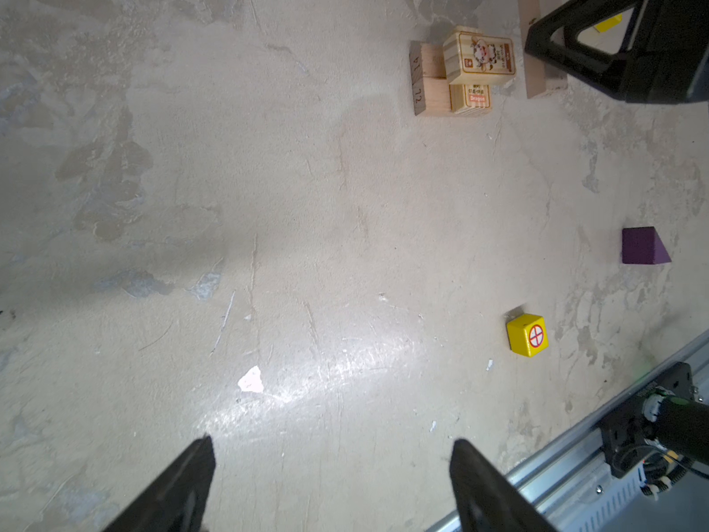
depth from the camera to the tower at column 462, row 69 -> I'd say 8.7 inches.
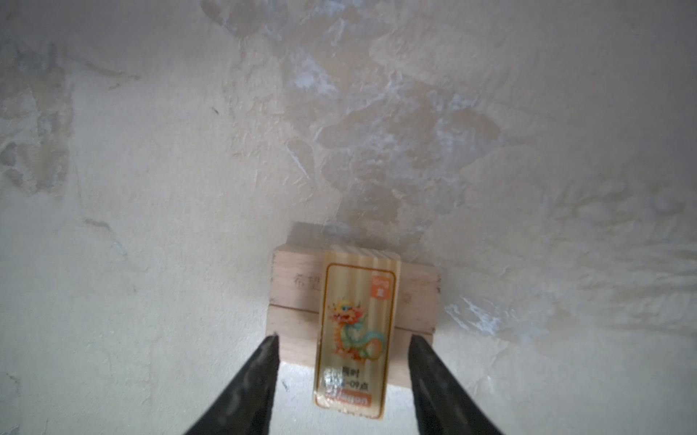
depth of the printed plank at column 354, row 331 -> I'd say 3.8 inches.
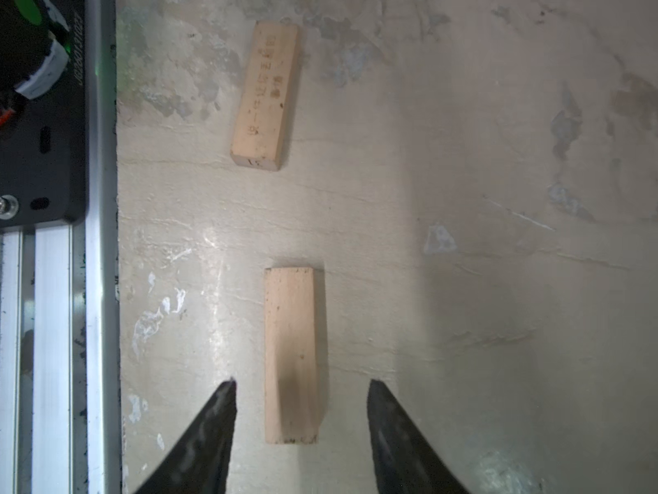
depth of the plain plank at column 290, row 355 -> I'd say 5.1 inches.
